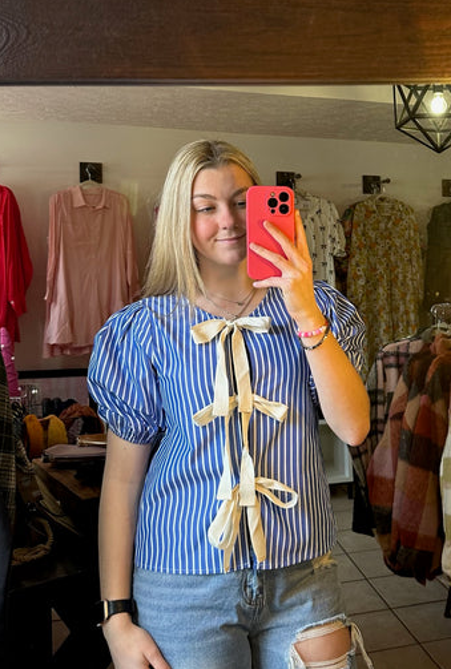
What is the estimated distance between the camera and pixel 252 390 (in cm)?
67

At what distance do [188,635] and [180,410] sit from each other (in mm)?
232

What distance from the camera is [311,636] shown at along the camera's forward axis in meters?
0.65

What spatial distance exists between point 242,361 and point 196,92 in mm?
313

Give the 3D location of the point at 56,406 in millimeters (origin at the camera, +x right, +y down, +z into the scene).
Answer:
(-212, 90, 787)

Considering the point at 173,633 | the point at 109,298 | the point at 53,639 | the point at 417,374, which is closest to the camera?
the point at 173,633

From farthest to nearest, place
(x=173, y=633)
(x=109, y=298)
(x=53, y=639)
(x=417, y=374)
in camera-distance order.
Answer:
1. (x=53, y=639)
2. (x=417, y=374)
3. (x=109, y=298)
4. (x=173, y=633)

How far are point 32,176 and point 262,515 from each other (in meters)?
0.46

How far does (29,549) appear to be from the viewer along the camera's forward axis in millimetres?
906

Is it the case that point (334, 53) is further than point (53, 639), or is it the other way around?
point (53, 639)

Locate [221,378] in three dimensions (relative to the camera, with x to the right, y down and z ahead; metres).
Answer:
(0.00, 0.05, 0.66)

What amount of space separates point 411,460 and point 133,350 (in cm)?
54

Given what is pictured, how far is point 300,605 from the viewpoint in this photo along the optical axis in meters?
0.66

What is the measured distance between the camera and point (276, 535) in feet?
2.15

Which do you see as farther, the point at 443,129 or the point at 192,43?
the point at 443,129

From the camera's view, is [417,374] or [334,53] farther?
[417,374]

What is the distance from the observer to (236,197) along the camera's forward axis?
2.22 ft

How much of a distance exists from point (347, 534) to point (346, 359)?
272 millimetres

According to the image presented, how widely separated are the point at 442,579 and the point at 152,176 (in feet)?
2.41

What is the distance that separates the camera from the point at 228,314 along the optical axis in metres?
0.71

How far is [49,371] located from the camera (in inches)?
30.0

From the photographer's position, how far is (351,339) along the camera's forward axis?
2.34 ft

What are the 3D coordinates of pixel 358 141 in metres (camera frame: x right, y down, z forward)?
(0.17, -0.24, 0.80)
